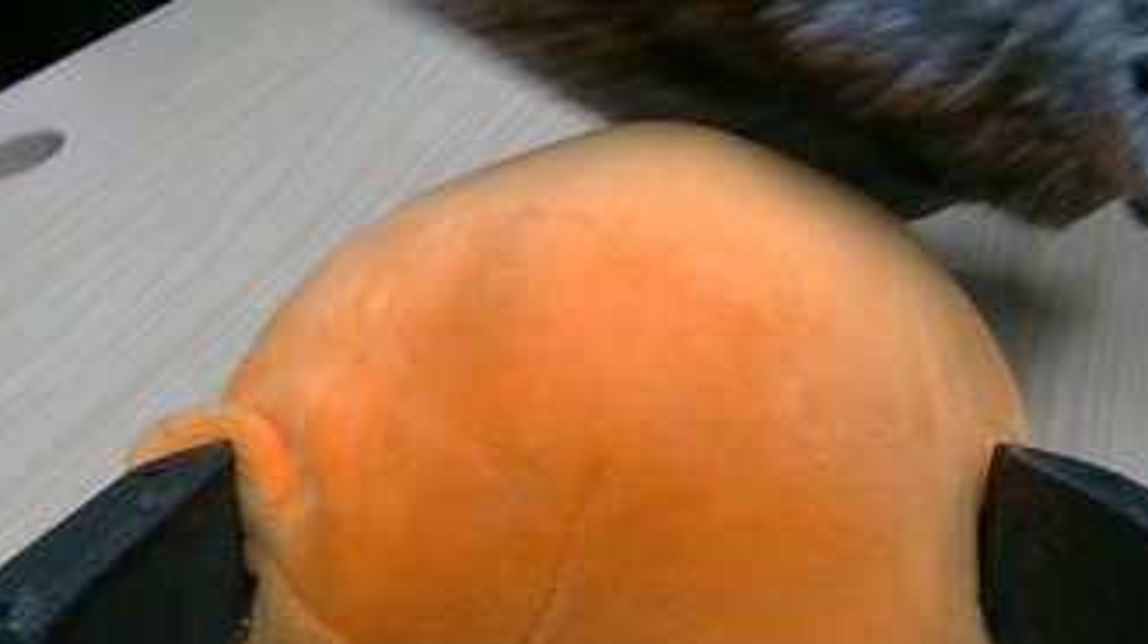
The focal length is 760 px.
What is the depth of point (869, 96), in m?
0.118
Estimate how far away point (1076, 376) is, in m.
0.200
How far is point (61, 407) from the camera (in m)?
0.241
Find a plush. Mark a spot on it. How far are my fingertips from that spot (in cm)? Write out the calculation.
Where the fingertips would meet: at (611, 463), depth ~ 11.2 cm
Plush: at (617, 411), depth ~ 7.5 cm
Ahead = object depth - fingertip depth = 7.5 - 11.2 = -3.7 cm
Right of the fingertips ~ -0.3 cm
Down from the fingertips ~ -0.7 cm
Straight-line distance = sqrt(ahead**2 + right**2 + down**2) = sqrt((-3.7)**2 + (-0.3)**2 + (-0.7)**2) = 3.8 cm
